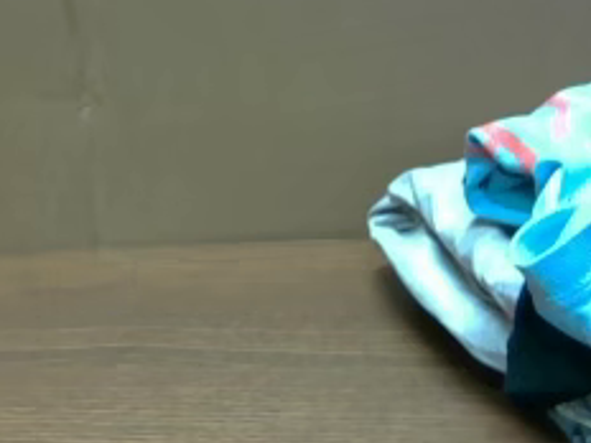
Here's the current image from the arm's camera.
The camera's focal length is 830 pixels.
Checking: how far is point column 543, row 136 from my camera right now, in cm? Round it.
about 42 cm
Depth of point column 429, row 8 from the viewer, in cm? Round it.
about 58 cm
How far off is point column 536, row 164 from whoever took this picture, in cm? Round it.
about 40 cm
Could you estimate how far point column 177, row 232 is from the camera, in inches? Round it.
about 25 in
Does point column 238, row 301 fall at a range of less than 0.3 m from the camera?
no
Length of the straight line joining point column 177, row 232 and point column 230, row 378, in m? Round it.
about 0.19 m
